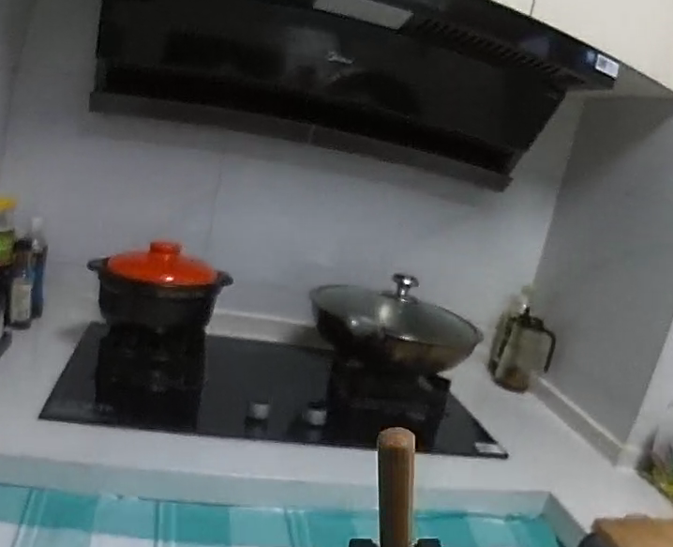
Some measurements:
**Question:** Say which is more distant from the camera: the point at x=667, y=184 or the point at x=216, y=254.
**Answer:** The point at x=216, y=254.

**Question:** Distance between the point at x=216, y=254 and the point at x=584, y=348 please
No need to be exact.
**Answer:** 81 centimeters.

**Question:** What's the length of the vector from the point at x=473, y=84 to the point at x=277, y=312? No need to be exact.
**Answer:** 64 centimeters.

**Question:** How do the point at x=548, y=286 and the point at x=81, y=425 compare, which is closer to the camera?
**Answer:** The point at x=81, y=425.

